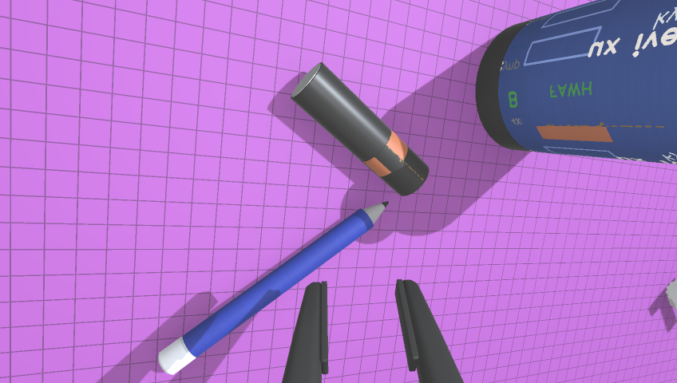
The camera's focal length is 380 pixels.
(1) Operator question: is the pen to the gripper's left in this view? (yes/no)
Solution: yes
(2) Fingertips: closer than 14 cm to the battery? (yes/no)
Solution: yes
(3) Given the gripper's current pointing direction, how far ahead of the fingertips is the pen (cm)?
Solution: 2.3 cm
